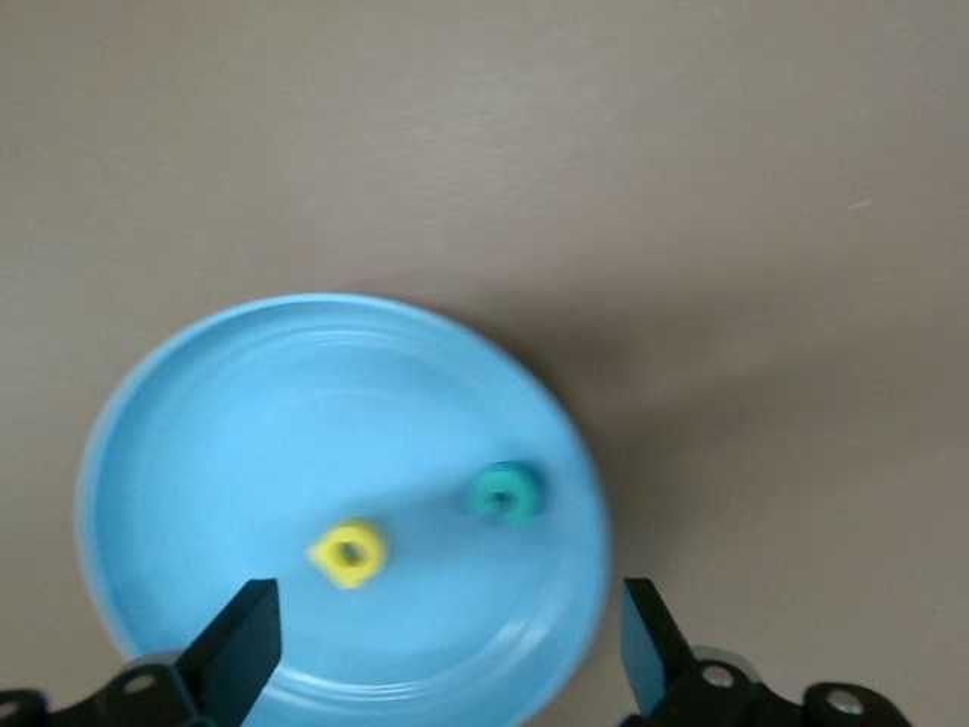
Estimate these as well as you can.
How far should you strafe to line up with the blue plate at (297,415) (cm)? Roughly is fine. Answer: left by 6cm
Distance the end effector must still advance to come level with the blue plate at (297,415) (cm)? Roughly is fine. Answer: approx. 7cm
